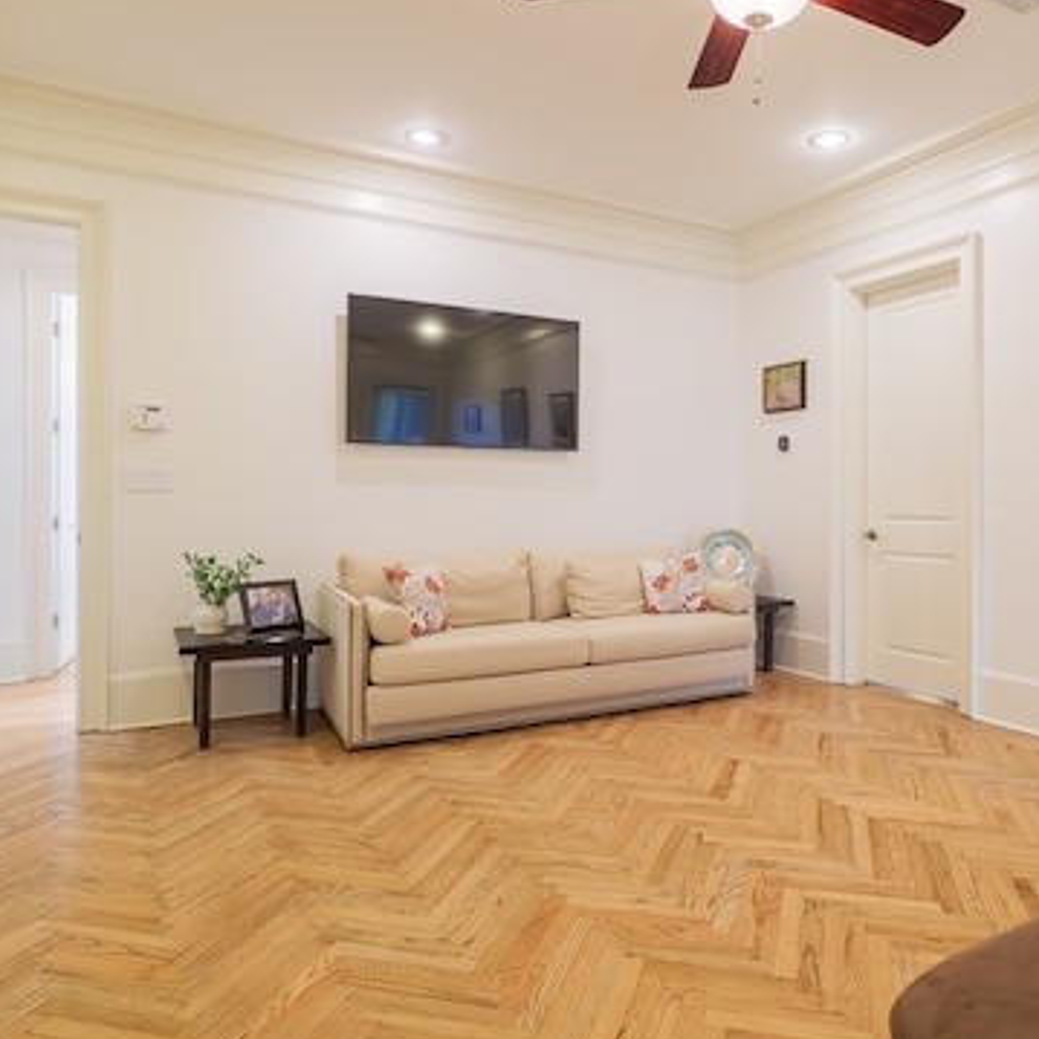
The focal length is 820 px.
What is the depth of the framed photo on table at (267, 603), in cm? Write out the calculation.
Endpoints: (240, 606), (302, 606)
Actual span: about 28.2 cm
Span in the image = 302 - 240 = 62 px
Distance = focal length * actual span / span in the image = 820 * 28.2 / 62 = 373.0 cm
